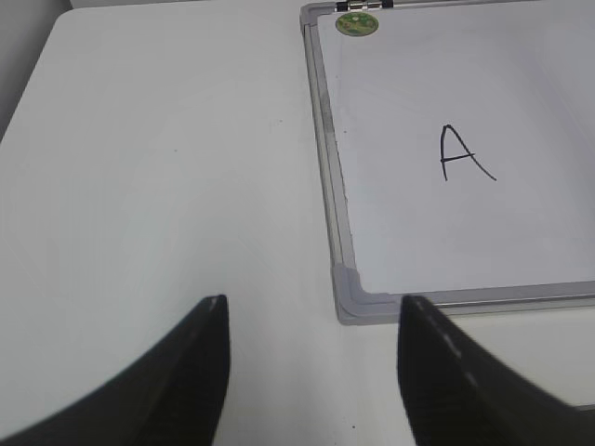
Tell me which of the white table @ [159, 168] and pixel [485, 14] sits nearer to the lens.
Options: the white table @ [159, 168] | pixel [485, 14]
the white table @ [159, 168]
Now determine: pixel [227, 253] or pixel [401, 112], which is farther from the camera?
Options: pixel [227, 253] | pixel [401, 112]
pixel [401, 112]
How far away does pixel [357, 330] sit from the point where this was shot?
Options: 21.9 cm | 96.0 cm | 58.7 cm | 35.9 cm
35.9 cm
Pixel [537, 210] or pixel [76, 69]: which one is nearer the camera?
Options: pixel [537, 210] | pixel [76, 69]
pixel [537, 210]
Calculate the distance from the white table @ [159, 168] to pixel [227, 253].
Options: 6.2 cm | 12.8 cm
12.8 cm
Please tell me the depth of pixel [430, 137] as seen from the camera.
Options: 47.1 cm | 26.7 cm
47.1 cm
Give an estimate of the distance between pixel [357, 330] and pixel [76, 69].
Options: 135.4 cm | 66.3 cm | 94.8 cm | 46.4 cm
46.4 cm
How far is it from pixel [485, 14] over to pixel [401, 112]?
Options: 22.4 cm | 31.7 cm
22.4 cm
